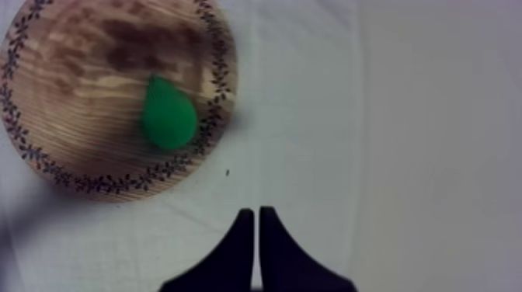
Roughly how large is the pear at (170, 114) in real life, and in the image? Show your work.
Actual span ≈ 6.6 cm
Edges: (163, 148), (176, 87)
Span in pixels = √((176 − 163)² + (148 − 87)²) = 62 px
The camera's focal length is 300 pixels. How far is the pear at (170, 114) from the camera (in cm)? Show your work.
Depth = focal length × actual span / span in pixels = 300 × 6.6 / 62 = 31.9 cm
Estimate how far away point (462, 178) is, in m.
0.36
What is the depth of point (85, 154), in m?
0.30
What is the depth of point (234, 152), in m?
0.39
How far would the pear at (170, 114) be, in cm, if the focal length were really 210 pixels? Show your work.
Depth = focal length × actual span / span in pixels = 210 × 6.6 / 62 = 22.4 cm
